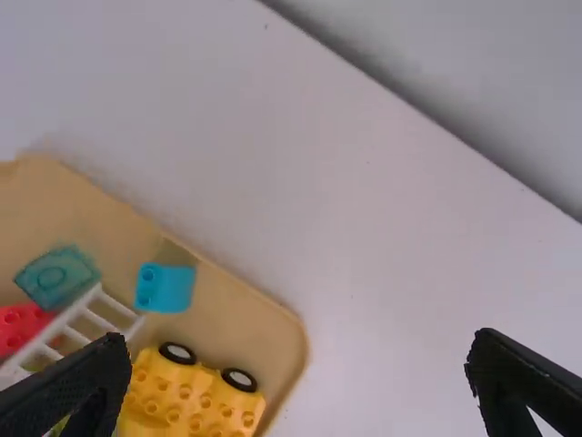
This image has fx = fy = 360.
1. The bright blue block right of the gripper? Yes or no?
no
2. what's the forward distance to the bright blue block from the fingertips along the tool axis
The bright blue block is 131 mm ahead.
